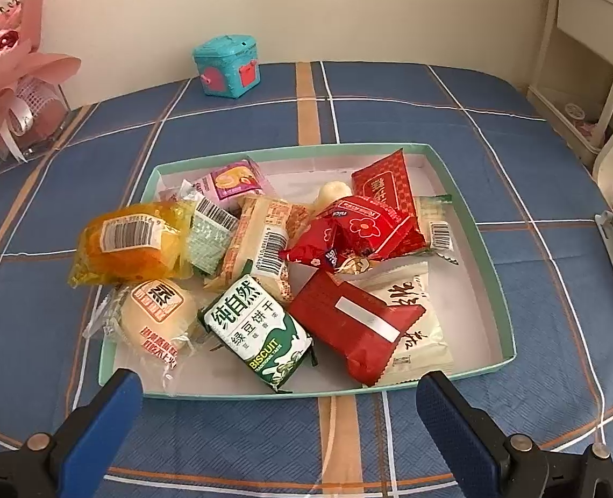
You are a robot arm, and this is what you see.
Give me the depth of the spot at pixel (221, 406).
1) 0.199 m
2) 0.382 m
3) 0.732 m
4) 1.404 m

1

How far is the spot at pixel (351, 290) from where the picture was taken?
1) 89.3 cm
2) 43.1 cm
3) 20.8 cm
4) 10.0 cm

3

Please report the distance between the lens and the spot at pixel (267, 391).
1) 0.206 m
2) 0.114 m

1

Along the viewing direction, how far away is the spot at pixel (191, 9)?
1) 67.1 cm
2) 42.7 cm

2

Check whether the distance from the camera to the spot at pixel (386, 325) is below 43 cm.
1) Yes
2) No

1

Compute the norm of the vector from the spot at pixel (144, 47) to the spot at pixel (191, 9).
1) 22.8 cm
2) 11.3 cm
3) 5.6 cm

2

